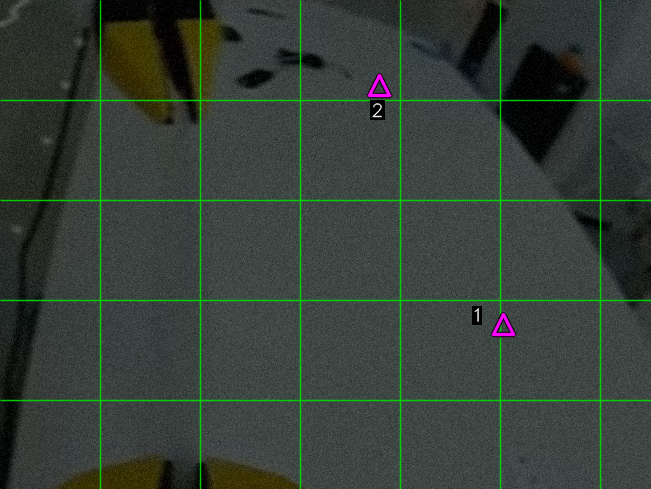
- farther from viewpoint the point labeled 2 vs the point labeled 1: the point labeled 2
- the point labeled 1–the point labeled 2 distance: 77 centimetres
